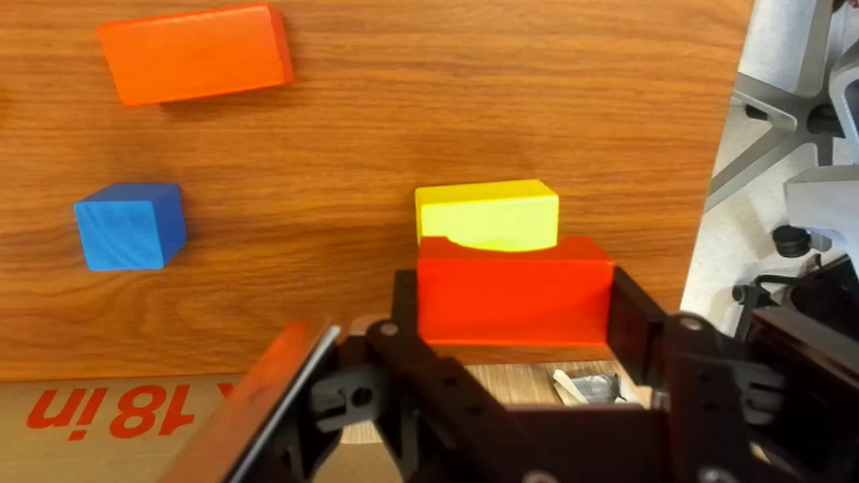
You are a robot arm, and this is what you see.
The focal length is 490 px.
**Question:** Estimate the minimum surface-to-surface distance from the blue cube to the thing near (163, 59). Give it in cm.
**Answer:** 4cm.

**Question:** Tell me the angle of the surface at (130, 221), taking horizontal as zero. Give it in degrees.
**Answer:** 2 degrees.

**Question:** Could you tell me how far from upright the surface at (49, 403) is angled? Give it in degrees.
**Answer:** 16 degrees.

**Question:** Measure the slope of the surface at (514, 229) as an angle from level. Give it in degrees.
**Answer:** 6 degrees.

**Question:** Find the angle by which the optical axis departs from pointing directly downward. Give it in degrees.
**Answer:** 22 degrees.

